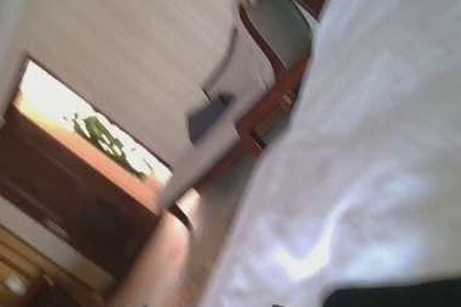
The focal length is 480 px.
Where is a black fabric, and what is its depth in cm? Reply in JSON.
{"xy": [200, 118], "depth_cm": 374.9}
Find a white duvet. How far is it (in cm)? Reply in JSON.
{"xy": [429, 159], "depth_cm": 43.5}
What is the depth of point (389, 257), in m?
0.40
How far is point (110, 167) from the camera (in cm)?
515.1
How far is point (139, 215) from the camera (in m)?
5.12
